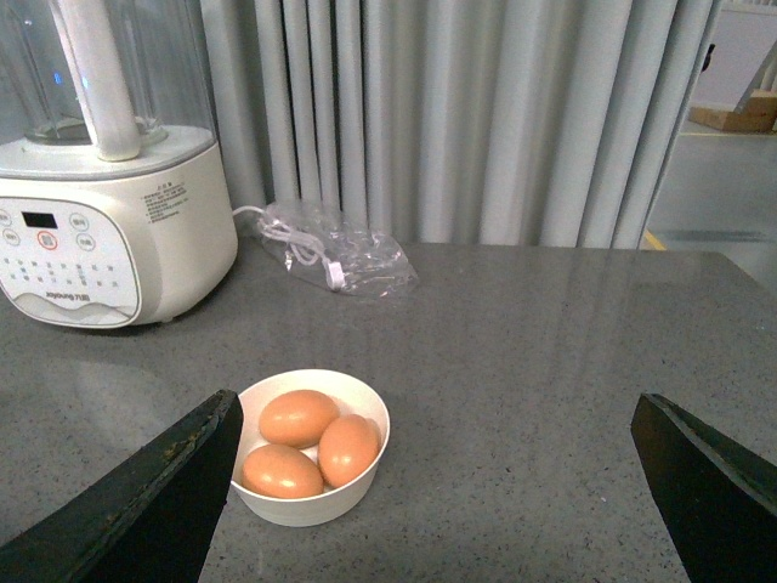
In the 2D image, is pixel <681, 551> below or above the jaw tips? In the 2D image, pixel <681, 551> is below the jaw tips.
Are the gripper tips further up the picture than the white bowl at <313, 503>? Yes.
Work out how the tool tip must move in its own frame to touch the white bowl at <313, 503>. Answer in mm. Approximately 54 mm left, 183 mm down and 113 mm forward.
